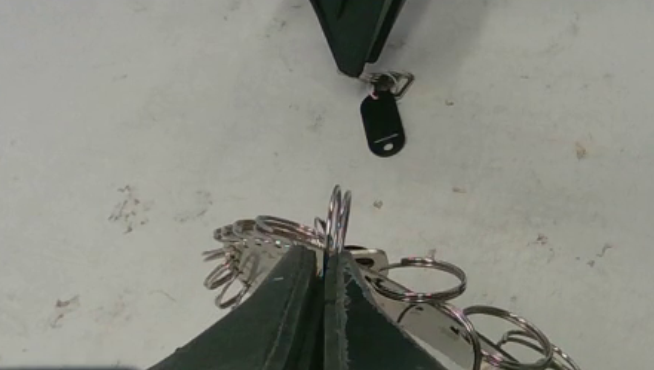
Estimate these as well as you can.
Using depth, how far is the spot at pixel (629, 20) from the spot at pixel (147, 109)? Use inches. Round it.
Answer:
12
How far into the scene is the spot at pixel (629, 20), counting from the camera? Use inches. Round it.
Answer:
15
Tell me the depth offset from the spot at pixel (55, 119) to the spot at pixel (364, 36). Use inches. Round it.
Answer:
-5
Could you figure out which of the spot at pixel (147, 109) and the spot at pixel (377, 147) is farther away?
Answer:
spot at pixel (147, 109)
